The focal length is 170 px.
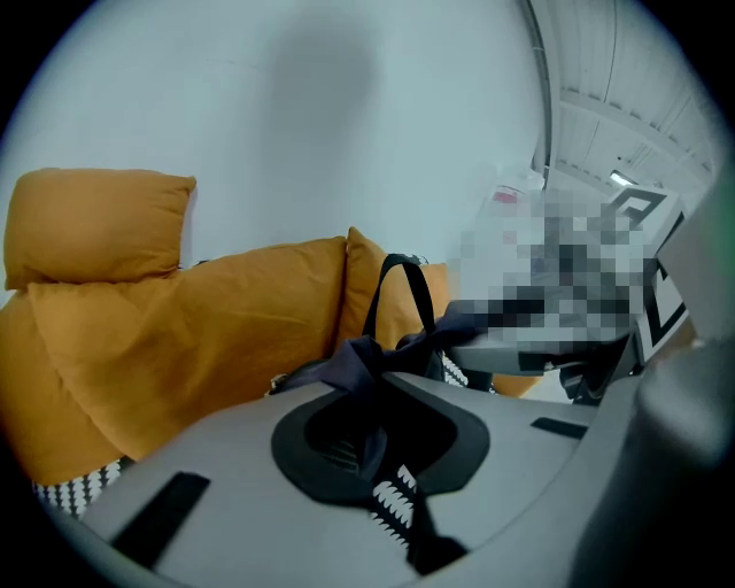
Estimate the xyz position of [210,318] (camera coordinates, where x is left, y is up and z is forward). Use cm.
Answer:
(18.1, -3.3, 15.6)

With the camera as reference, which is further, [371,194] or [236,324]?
[371,194]

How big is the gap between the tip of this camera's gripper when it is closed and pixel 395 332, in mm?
226

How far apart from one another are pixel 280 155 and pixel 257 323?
0.972ft

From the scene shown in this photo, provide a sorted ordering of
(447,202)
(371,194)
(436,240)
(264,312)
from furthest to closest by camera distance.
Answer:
(436,240) → (447,202) → (371,194) → (264,312)

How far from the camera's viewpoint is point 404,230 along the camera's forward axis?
0.590 m

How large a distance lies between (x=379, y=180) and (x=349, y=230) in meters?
0.224

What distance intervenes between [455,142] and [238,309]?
0.810m

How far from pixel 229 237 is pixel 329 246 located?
0.651 feet

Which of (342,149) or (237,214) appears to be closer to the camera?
(237,214)

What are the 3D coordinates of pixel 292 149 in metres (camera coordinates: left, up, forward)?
(0.144, 0.264, 0.257)

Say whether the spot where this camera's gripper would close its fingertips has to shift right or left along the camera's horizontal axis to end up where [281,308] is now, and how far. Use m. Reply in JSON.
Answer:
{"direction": "left", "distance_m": 0.127}

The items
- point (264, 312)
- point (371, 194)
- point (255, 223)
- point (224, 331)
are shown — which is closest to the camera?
point (224, 331)

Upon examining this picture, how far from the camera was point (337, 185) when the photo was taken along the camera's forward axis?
1.167 feet

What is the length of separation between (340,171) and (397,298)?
0.305 m

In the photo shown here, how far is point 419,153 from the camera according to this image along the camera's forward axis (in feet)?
1.430

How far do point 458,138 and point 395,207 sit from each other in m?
0.412

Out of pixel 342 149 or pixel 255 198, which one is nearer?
pixel 255 198

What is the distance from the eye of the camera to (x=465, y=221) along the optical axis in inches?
34.16

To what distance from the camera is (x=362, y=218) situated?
45.3 centimetres

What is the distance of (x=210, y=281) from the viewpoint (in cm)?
16.4

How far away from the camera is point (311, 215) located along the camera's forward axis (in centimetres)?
36.0

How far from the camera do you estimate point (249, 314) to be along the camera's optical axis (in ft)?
0.618

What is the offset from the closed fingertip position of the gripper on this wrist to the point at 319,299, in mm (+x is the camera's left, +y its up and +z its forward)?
(87, 39, 162)

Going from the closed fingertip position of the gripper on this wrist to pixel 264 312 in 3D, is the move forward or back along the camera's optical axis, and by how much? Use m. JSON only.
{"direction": "forward", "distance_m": 0.093}

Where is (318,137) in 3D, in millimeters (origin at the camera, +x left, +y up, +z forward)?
(100, 303, 270)

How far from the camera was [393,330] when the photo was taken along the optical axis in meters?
0.326
